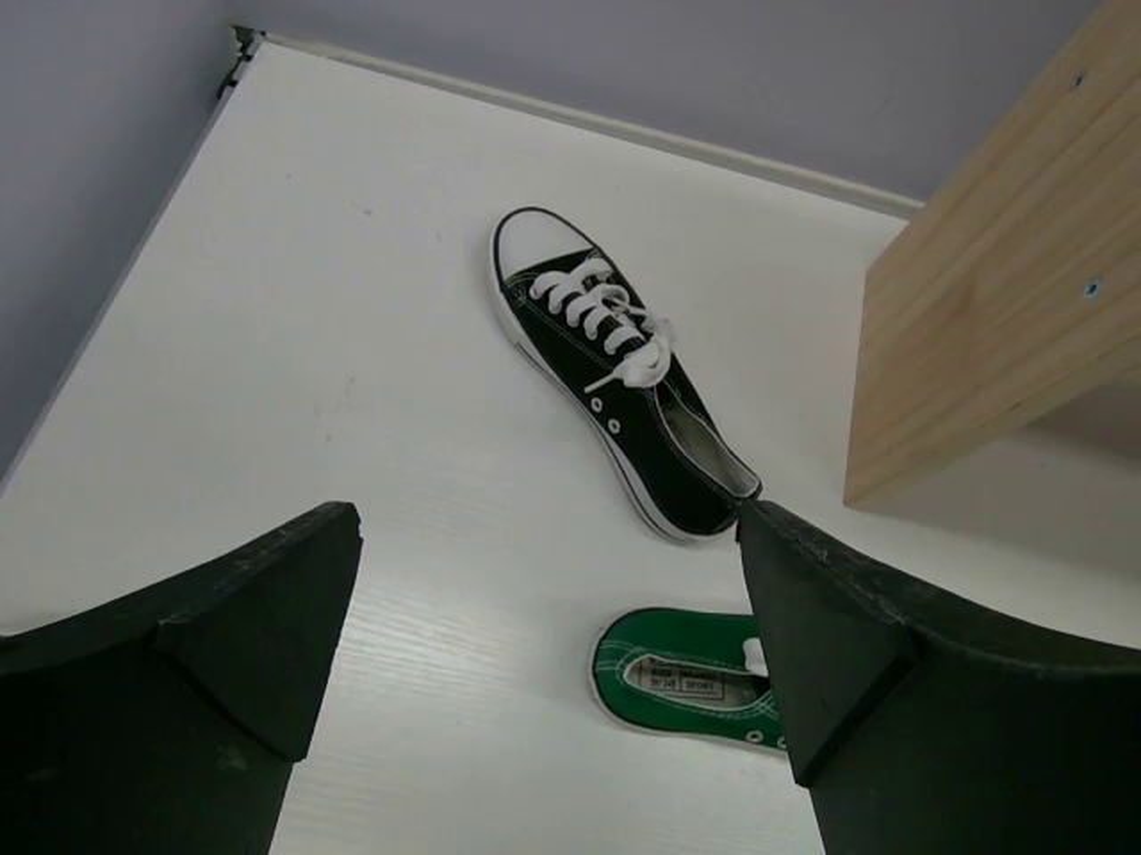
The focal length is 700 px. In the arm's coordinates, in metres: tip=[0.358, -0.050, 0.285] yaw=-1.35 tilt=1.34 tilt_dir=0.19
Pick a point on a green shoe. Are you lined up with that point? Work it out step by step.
Green shoe: pixel (667, 668)
Spot straight below the gripper: (494, 672)
Offset right in the image ≈ 0.083 m
Offset up in the image ≈ -0.005 m
Image right, in the arm's axes = (cos(yaw), sin(yaw)) = (cos(-1.35), sin(-1.35)) = (0.219, -0.976)
Image up, in the arm's axes = (-sin(yaw), cos(yaw)) = (0.976, 0.219)
Move = offset right × image right + offset up × image up = 0.083 × (0.219, -0.976) + (-0.005) × (0.976, 0.219) = (0.013, -0.082) m
New position = tip + move = (0.358, -0.050) + (0.013, -0.082) = (0.371, -0.132) m
Distance to move = √(0.013² + (-0.082)²) = 0.083 m
Lined up (within 0.02 m)? 0.083 ≥ 0.02, so no
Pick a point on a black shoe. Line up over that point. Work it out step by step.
Black shoe: pixel (567, 307)
Spot straight below the gripper: (494, 672)
Offset right in the image ≈ 0.032 m
Offset up in the image ≈ 0.200 m
Image right, in the arm's axes = (cos(yaw), sin(yaw)) = (cos(-1.35), sin(-1.35)) = (0.219, -0.976)
Image up, in the arm's axes = (-sin(yaw), cos(yaw)) = (0.976, 0.219)
Move = offset right × image right + offset up × image up = 0.032 × (0.219, -0.976) + 0.200 × (0.976, 0.219) = (0.202, 0.013) m
New position = tip + move = (0.358, -0.050) + (0.202, 0.013) = (0.560, -0.037) m
Distance to move = √(0.202² + 0.013²) = 0.202 m
Lined up before moving (within 0.02 m)? 0.202 ≥ 0.02, so no
